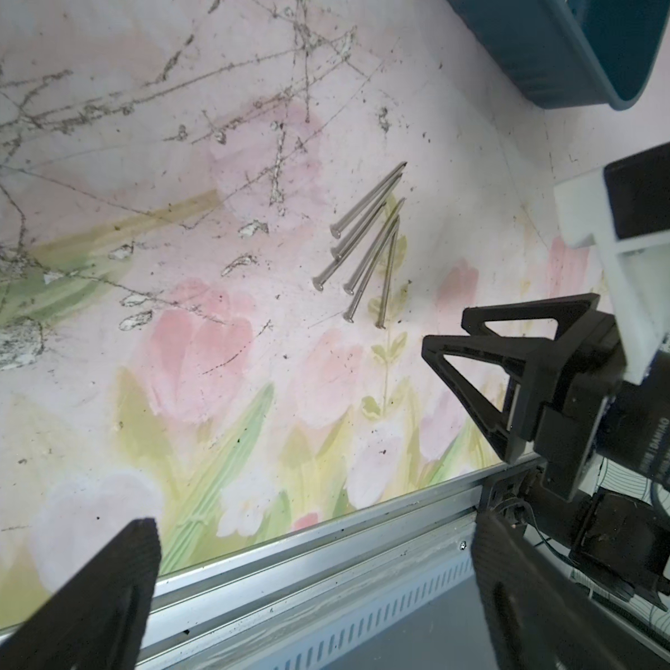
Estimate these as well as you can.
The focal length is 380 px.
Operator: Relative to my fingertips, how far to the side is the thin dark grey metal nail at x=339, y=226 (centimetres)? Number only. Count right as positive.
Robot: 1.5
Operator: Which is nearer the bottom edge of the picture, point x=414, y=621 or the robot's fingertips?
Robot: point x=414, y=621
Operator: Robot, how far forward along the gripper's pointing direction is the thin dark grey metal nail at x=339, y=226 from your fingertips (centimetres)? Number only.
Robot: 17.3
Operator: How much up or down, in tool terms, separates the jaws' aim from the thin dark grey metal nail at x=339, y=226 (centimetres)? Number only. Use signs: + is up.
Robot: 3.4
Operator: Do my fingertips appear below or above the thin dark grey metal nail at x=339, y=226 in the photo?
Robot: below
